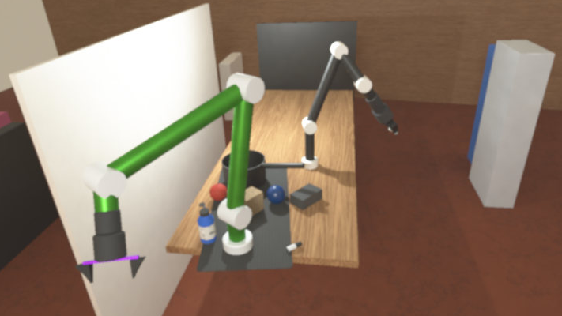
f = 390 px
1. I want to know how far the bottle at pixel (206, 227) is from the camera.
It's about 1.18 meters away.
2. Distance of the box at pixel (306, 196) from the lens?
That's 1.36 meters.
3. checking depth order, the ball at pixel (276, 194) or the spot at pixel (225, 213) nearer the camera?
It looks like the spot at pixel (225, 213) is nearer.
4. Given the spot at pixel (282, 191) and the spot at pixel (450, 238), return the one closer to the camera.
It's the spot at pixel (282, 191).
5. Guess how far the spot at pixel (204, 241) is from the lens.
Depth: 1.21 meters.
